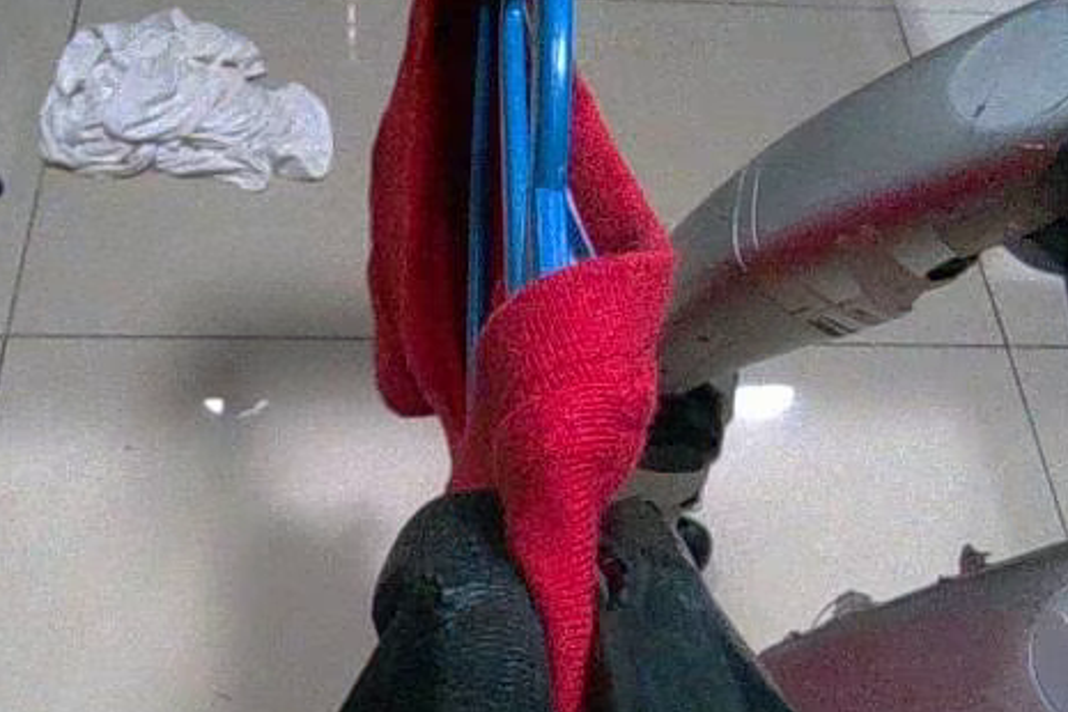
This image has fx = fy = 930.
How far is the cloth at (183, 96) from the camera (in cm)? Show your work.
Actual size ~ 33.1 cm
Edges: (54, 84), (324, 110)
Size in the image = sqrt((324 - 54)**2 + (110 - 84)**2) = 271 px
Distance = focal length * actual size / size in the image = 930 * 33.1 / 271 = 113.6 cm
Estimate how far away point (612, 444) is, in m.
0.073
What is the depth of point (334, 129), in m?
1.182
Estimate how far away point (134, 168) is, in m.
1.114
